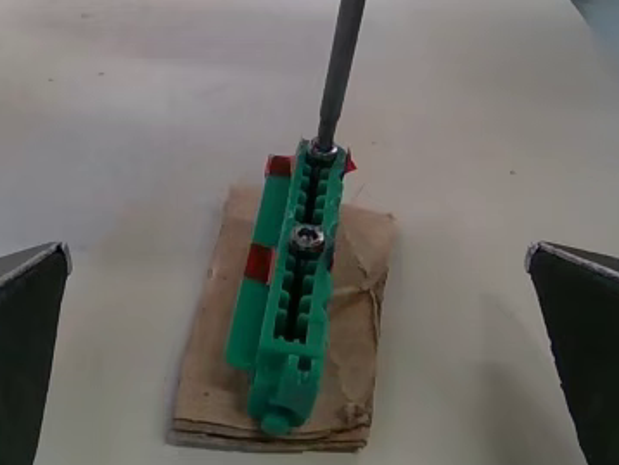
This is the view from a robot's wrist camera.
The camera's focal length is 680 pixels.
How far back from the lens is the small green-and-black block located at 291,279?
9.8 cm

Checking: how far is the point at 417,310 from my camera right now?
11.4 cm

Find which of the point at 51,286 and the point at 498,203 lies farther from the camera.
The point at 498,203

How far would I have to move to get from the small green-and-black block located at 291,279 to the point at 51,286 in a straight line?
3.4 cm

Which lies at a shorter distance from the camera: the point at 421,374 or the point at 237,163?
The point at 421,374

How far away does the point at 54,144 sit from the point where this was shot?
13.5 cm

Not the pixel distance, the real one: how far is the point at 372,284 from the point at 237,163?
4.0 cm

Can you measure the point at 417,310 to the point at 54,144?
7.9 cm

